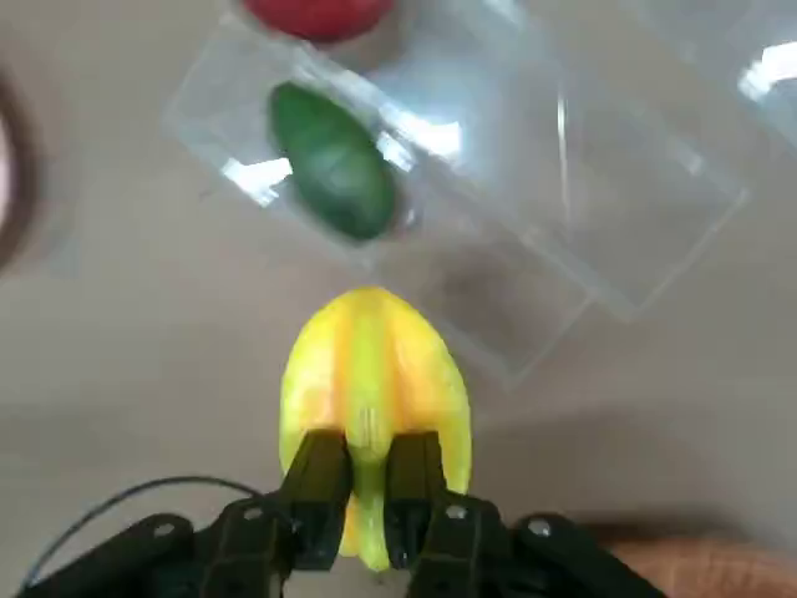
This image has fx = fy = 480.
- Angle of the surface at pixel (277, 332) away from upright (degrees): 90
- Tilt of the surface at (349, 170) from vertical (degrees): 72
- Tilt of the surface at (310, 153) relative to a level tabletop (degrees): 12
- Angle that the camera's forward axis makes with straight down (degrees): 13
